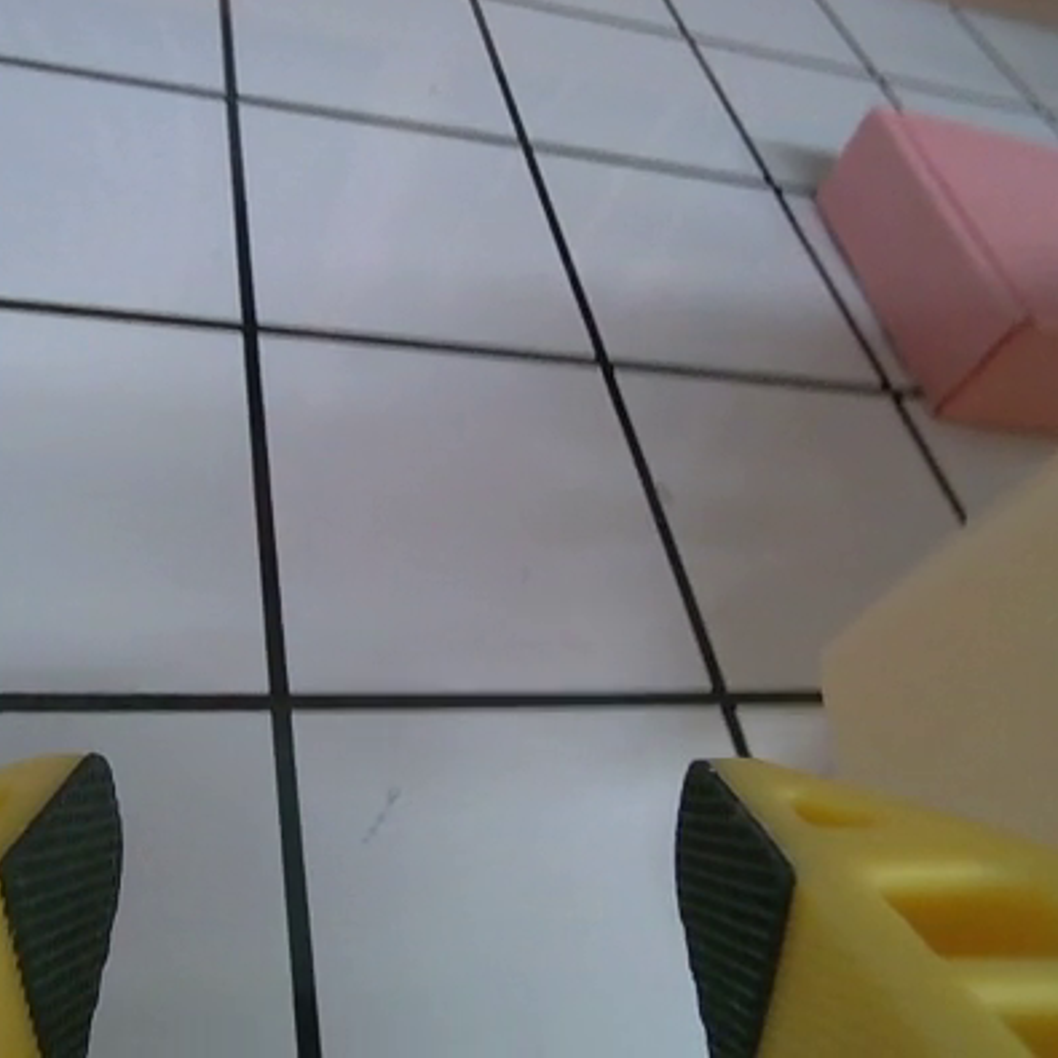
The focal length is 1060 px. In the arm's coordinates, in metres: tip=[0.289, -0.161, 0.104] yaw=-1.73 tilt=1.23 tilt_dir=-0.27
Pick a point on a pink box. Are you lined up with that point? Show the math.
Pink box: at (1035, 279)
Going straight down, the gripper lands at: (210, 1055)
Error right in the image ~ 0.212 m
Error up in the image ~ 0.202 m
Image right, in the arm's axes = (cos(yaw), sin(yaw)) = (cos(-1.73), sin(-1.73)) = (-0.159, -0.987)
Image up, in the arm's axes = (-sin(yaw), cos(yaw)) = (0.987, -0.159)
Move = error right * image right + error up * image up = 0.212 * (-0.159, -0.987) + 0.202 * (0.987, -0.159) = (0.166, -0.241) m
New position = tip + move = (0.289, -0.161) + (0.166, -0.241) = (0.455, -0.402) m
Length of the move = sqrt(0.166**2 + (-0.241)**2) = 0.293 m
Lined up (within 0.02 m)? 0.293 >= 0.02, so no
